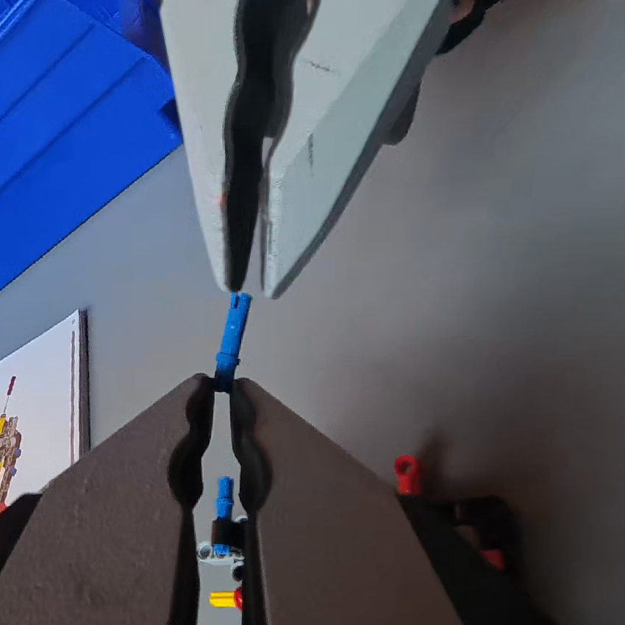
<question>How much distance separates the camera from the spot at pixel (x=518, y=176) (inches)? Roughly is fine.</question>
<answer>Around 9 inches.</answer>
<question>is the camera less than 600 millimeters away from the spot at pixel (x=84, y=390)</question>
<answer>Yes.</answer>
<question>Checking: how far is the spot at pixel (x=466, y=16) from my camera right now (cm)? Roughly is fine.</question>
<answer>It's roughly 23 centimeters from the lens.</answer>
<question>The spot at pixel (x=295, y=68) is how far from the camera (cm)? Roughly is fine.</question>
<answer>Close to 13 centimeters.</answer>
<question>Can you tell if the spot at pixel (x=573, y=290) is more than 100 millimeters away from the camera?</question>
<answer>Yes.</answer>
